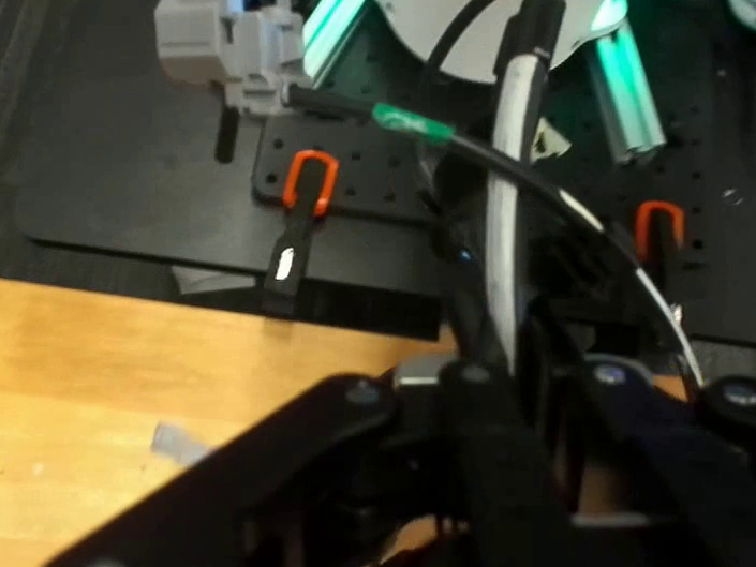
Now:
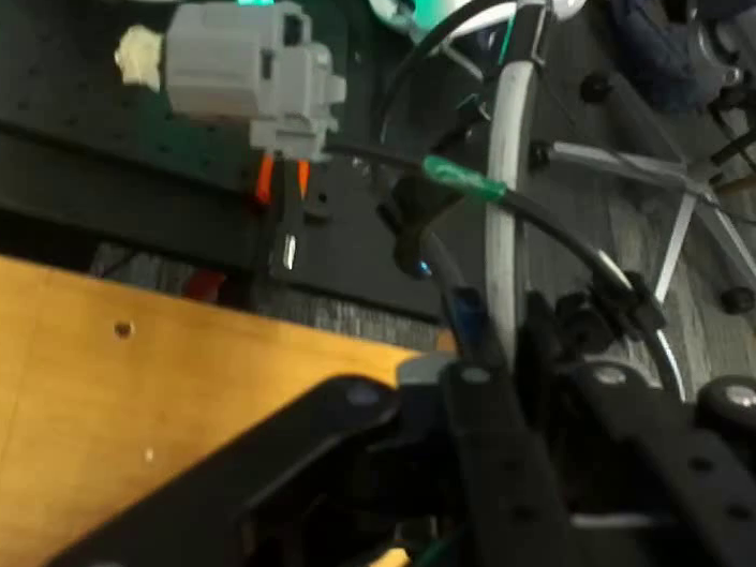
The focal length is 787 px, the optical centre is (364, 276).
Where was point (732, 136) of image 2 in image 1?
out of view
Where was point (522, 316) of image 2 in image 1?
on the gripper
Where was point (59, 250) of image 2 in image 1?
hidden
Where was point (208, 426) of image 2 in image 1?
hidden
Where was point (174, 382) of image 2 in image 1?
hidden
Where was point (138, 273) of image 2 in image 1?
hidden
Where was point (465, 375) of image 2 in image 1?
on the gripper
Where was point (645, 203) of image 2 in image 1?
out of view
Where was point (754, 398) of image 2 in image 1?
on the gripper
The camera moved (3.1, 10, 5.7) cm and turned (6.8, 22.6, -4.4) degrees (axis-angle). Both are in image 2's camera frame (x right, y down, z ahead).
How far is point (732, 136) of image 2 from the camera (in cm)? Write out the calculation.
Match in image 1: out of view, so can't triangulate
Depth ≈ 214.9 cm
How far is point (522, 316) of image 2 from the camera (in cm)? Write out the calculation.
Match in image 1: it moves with the camera, so can't triangulate
Depth ≈ 15.3 cm
